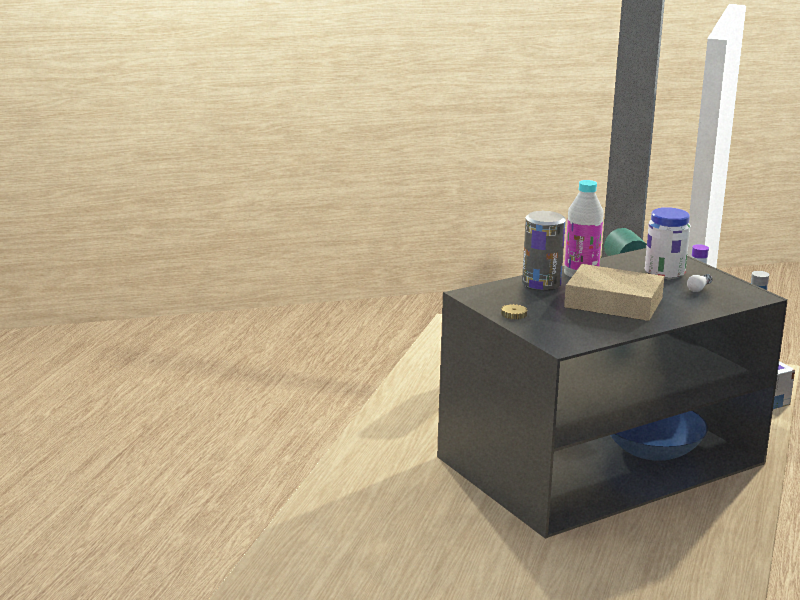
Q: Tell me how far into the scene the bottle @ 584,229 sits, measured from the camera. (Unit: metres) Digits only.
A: 2.4
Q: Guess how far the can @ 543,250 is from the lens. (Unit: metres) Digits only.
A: 2.3
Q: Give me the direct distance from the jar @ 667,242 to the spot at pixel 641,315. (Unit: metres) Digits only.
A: 0.2
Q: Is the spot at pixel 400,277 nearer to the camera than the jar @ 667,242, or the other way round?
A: jar @ 667,242
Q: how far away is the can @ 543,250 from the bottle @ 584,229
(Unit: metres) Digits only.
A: 0.1
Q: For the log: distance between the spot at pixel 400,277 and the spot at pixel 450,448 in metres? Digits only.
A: 2.6
